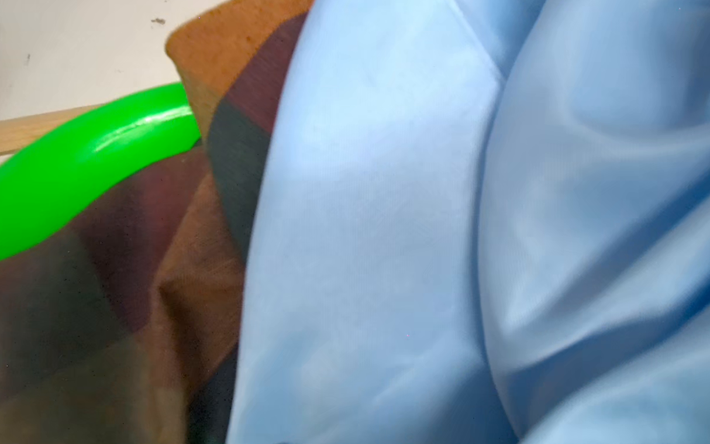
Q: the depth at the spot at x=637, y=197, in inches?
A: 3
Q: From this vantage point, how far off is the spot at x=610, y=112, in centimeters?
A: 8
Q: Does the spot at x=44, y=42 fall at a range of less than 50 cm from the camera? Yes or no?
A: Yes
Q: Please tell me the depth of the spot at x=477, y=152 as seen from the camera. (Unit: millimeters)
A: 97
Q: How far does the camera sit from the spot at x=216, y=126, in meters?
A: 0.11
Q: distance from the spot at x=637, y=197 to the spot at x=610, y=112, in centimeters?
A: 2
